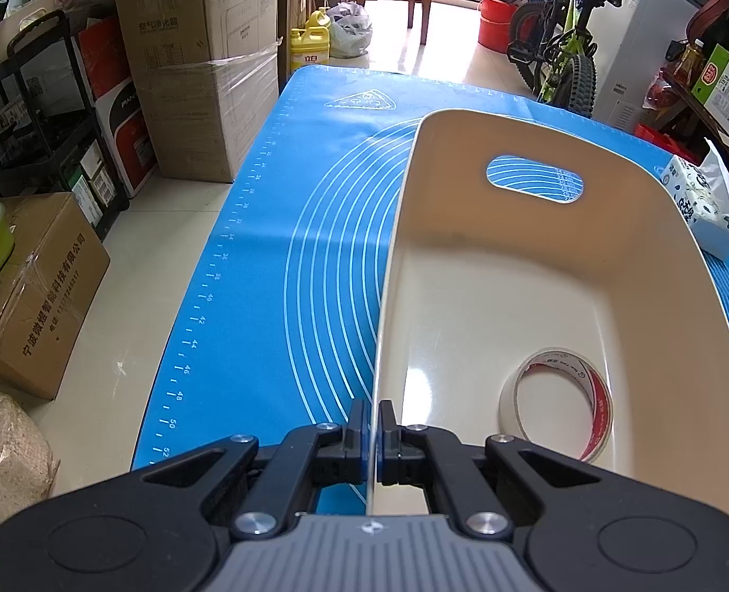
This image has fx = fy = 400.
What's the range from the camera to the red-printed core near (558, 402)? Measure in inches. About 9.7 in.
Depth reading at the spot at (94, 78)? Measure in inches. About 25.5 in.
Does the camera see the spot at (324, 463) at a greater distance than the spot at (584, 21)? No.
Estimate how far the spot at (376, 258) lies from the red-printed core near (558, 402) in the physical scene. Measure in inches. About 6.9 in.
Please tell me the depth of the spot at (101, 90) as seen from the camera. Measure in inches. About 27.0 in.
